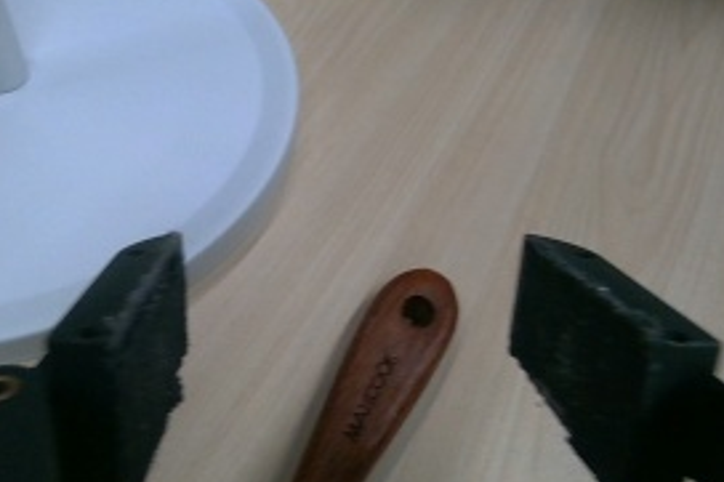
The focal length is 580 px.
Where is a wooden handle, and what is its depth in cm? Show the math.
Location: (371, 406)
Endpoints: (325, 405), (392, 438)
Span in the image = √((392 − 325)² + (438 − 405)²) = 75 px
Real span ≈ 1.9 cm
Depth = focal length × real span ÷ span in the image = 580 × 1.9 ÷ 75 = 14.7 cm
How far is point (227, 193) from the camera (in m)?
0.182
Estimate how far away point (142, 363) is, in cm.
7.8
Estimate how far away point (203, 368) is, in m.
0.161
